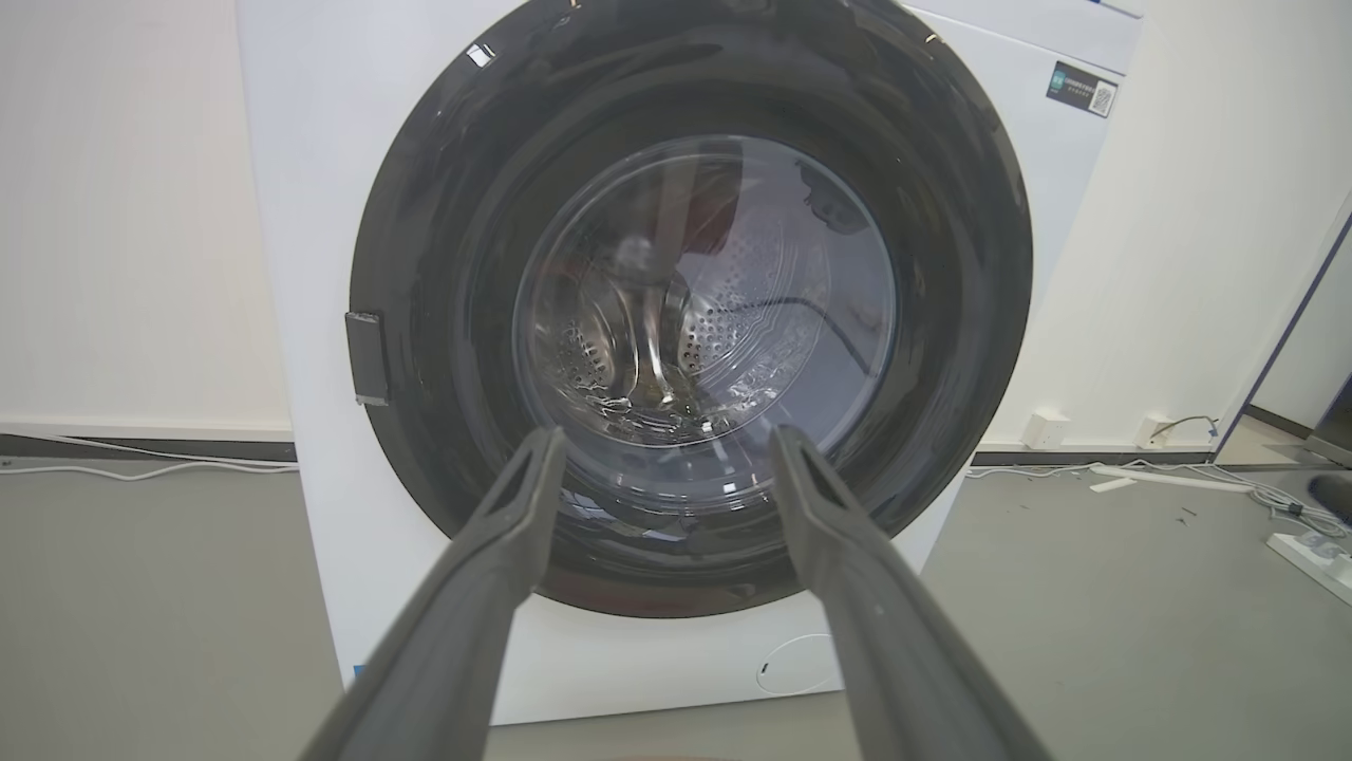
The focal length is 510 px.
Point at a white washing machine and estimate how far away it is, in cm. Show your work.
Location: (663, 225)
Edges: (285, 361), (1013, 361)
Apparent span = 1013 - 285 = 728 px
True span ≈ 52.6 cm
Depth = focal length · true span / apparent span = 510 · 52.6 / 728 = 36.8 cm
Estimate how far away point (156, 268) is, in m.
0.831
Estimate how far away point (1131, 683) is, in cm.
64.3
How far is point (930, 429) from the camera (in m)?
0.423
